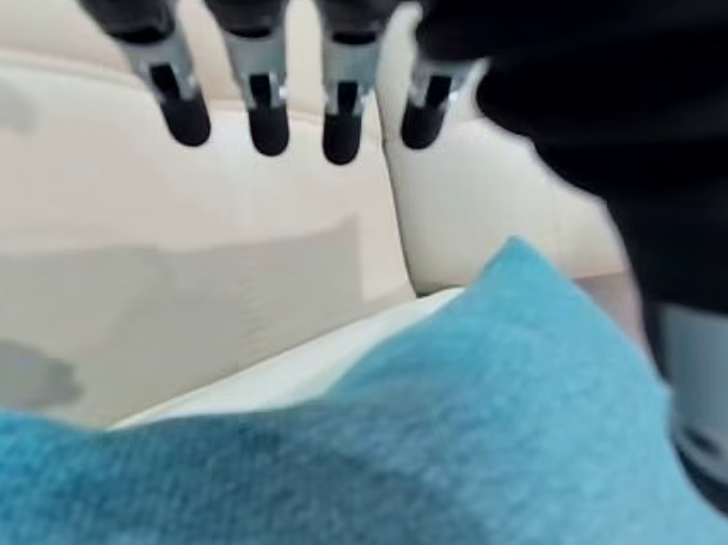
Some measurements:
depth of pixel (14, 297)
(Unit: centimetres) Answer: 22cm.
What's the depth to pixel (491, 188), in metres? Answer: 0.54m.
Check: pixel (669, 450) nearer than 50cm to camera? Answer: Yes.
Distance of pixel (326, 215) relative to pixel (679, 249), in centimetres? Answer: 39cm.
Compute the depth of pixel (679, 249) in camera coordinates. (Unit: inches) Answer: 3in.
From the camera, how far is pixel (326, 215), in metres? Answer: 0.45m.
